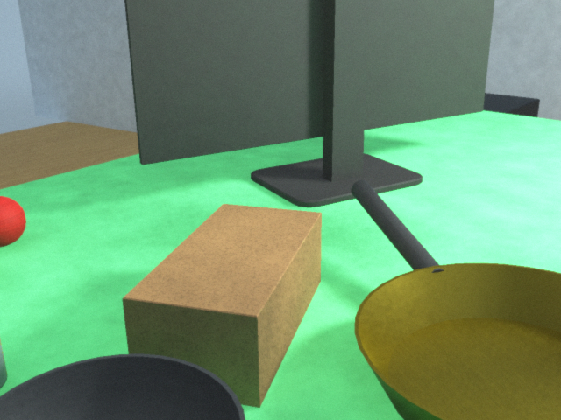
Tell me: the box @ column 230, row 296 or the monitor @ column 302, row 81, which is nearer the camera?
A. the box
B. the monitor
A. the box

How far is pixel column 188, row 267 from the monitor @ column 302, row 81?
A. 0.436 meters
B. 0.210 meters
A. 0.436 meters

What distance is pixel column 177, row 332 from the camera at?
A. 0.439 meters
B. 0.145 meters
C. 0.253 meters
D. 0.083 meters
A. 0.439 meters

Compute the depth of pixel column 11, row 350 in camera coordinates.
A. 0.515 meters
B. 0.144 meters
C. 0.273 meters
A. 0.515 meters

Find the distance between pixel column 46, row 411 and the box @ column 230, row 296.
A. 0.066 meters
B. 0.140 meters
B. 0.140 meters

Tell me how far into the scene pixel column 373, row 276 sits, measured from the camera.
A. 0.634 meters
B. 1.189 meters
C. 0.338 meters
A. 0.634 meters

